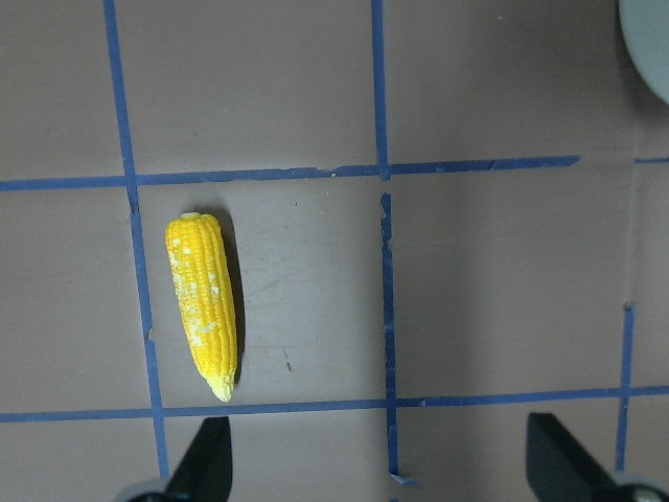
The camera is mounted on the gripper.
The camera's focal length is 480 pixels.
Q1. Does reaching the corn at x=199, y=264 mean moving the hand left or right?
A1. The corn? left.

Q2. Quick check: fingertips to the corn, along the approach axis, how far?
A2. Approx. 10.6 in.

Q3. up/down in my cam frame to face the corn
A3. The answer is up.

